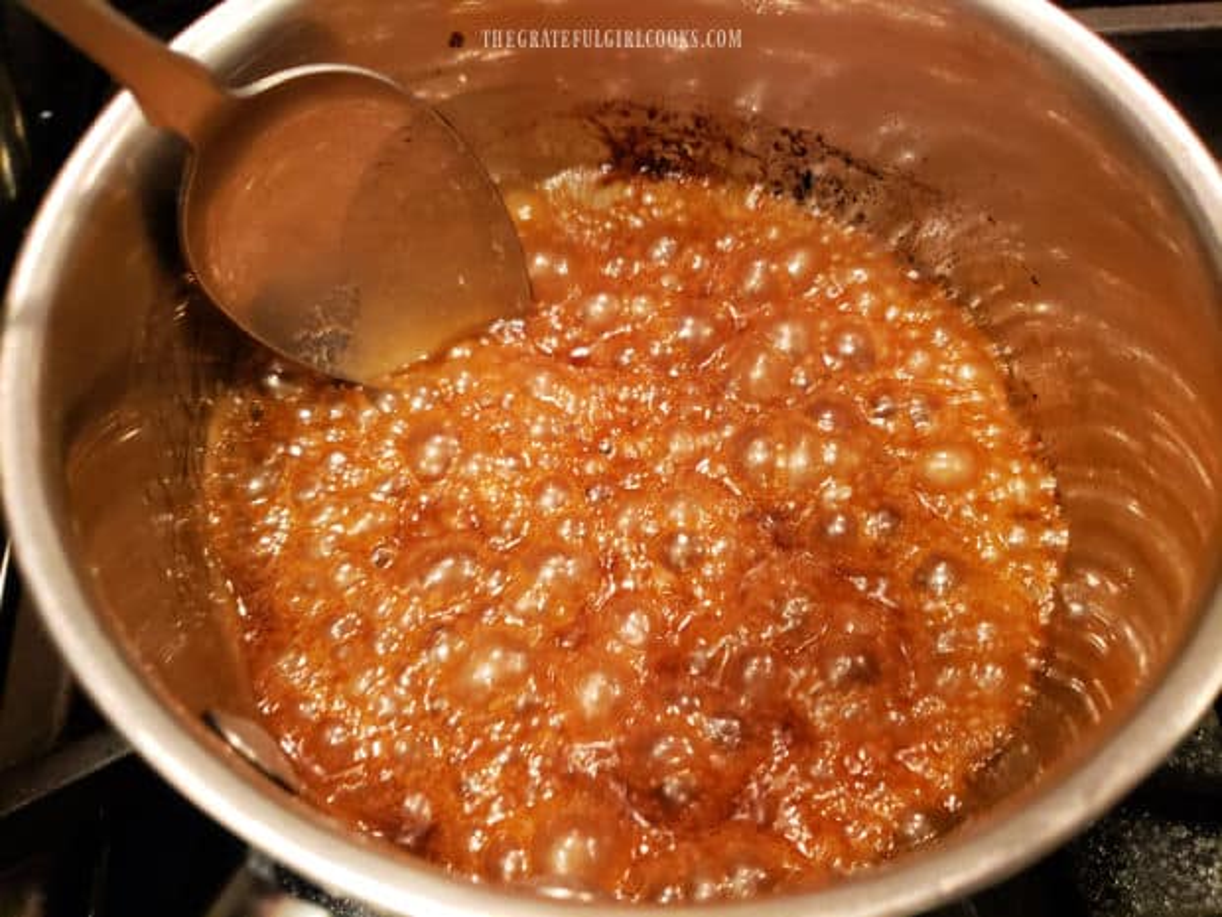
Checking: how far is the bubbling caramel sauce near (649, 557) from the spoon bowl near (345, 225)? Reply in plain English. About 8.7 centimetres, straight-line.
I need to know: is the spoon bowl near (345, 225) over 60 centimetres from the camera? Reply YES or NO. NO.
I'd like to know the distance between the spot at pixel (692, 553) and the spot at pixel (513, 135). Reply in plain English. 10.1 centimetres or so.
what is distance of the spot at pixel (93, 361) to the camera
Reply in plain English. Close to 30.1 centimetres.
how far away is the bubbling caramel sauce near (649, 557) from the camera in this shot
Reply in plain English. Approximately 33.6 centimetres.
